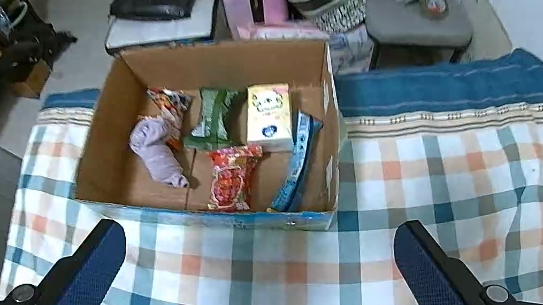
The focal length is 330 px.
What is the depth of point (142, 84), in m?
0.557
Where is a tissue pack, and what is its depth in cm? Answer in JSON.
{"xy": [269, 116], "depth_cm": 46.6}
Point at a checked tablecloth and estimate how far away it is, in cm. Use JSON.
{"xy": [261, 300], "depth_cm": 38.7}
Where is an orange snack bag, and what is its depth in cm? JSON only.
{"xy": [169, 99], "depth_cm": 50.3}
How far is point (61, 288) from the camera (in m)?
0.069
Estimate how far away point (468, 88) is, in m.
0.495
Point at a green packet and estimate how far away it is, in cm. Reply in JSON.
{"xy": [214, 114], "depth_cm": 47.8}
